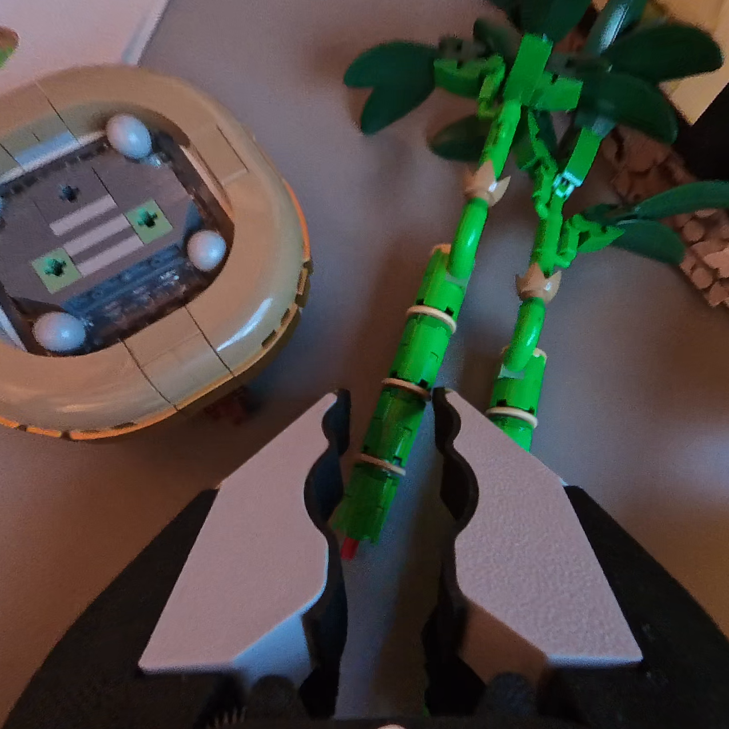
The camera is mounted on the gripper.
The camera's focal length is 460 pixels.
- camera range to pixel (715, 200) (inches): 6
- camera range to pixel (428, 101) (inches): 8
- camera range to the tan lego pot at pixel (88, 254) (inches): 5
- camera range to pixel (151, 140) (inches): 5
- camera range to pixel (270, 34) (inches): 9
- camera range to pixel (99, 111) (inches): 6
